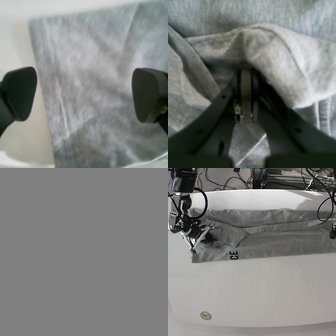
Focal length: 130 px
is the camera less than 100 mm away from pixel column 207, row 71
=> No.
Could you tell me how far apart pixel column 228, row 46 and pixel column 329, row 118 really are?
=> 113 mm.
I need to know which is nearer the camera, pixel column 296, row 128 or pixel column 215, row 11.
=> Pixel column 296, row 128.
Checking: how far is pixel column 218, row 69 from my camera right now?
=> 124 mm.
80 mm: is pixel column 228, row 46 farther than that from the camera?
=> Yes.
Tell me the distance from the viewpoint to pixel column 329, row 118.
=> 119 mm.
Find the depth of pixel column 313, row 34.
=> 104 mm.
